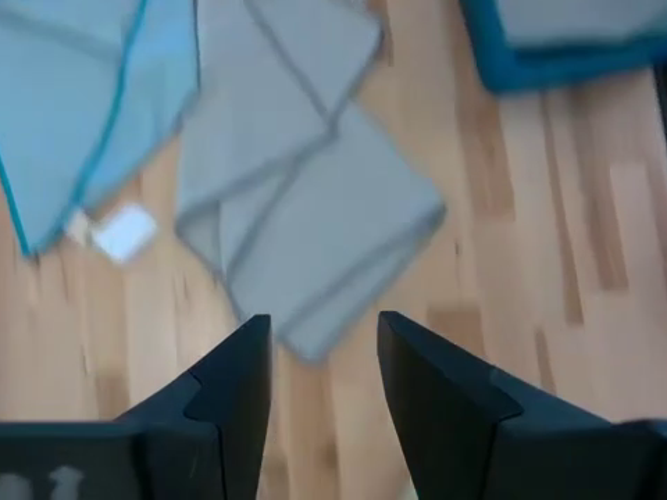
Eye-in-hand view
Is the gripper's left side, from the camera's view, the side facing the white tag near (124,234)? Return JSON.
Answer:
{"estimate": "yes"}
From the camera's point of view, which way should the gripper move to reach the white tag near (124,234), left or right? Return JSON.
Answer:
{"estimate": "left"}
